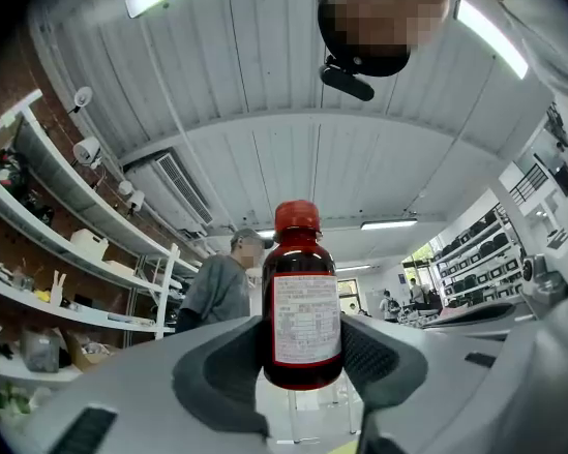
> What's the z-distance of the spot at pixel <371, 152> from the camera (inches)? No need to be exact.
68 inches.
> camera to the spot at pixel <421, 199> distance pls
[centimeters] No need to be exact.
234 centimeters.
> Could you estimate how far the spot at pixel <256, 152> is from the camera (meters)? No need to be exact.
1.77 meters.
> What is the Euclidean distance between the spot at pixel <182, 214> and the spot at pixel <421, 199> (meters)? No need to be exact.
4.07 meters.
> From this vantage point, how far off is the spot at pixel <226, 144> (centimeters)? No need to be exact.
166 centimeters.
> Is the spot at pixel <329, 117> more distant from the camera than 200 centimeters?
No.
